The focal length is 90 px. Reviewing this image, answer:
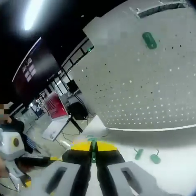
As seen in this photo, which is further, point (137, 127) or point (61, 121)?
point (61, 121)

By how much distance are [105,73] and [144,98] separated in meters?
0.151

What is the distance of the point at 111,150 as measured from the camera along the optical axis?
0.080m

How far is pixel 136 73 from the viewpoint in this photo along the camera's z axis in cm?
22.3

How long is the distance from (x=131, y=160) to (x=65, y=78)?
591.2 cm

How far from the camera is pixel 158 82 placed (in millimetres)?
196

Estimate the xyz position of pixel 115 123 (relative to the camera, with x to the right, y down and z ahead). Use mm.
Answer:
(86, 122, 409)

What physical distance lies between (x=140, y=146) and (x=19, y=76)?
40.19 inches

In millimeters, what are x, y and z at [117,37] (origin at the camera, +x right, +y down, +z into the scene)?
(54, -161, 186)

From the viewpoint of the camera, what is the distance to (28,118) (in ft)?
14.488

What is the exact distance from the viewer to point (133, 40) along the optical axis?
17.2 cm

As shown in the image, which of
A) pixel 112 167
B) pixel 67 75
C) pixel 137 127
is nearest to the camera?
pixel 112 167

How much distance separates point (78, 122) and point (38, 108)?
120.20 inches

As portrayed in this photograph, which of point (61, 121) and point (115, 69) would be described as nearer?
point (115, 69)

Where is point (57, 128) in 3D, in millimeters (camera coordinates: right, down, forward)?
(-324, 244, 613)

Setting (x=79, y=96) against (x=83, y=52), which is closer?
(x=79, y=96)

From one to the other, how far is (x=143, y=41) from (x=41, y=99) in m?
5.590

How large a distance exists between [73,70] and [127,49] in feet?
0.808

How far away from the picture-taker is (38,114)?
4.102 meters

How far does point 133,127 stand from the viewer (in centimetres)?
35.7

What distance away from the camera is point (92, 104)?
0.425 meters

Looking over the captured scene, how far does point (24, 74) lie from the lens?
0.541 m

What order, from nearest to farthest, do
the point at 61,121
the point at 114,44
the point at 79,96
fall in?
1. the point at 114,44
2. the point at 61,121
3. the point at 79,96
